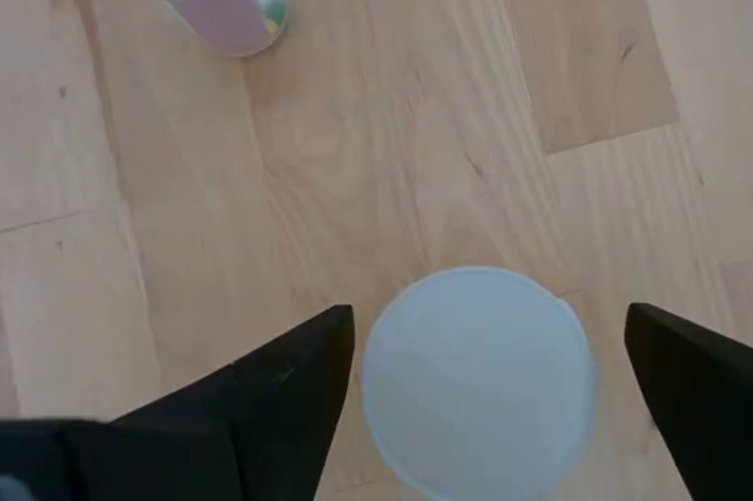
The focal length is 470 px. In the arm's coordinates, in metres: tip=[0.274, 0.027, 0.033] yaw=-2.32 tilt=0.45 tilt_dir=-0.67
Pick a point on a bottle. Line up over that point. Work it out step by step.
Bottle: at (229, 6)
Spot straight below the gripper: (489, 321)
Offset right in the picture ≈ -0.073 m
Offset up in the picture ≈ 0.087 m
Picture right, in the arm's axes = (cos(yaw), sin(yaw)) = (cos(-2.32), sin(-2.32)) = (-0.681, -0.732)
Picture up, in the arm's axes = (-sin(yaw), cos(yaw)) = (0.732, -0.681)
Move = offset right × picture right + offset up × picture up = -0.073 × (-0.681, -0.732) + 0.087 × (0.732, -0.681) = (0.113, -0.006) m
New position = tip + move = (0.274, 0.027) + (0.113, -0.006) = (0.387, 0.021) m
Length of the move = √(0.113² + (-0.006)²) = 0.113 m
Lined up to begin with (within 0.02 m)? 0.113 ≥ 0.02, so no
